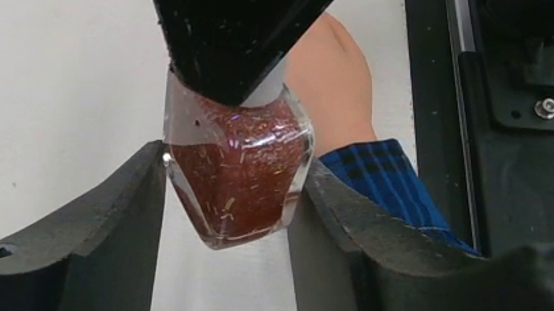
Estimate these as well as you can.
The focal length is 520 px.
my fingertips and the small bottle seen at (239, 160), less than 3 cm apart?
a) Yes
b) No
b)
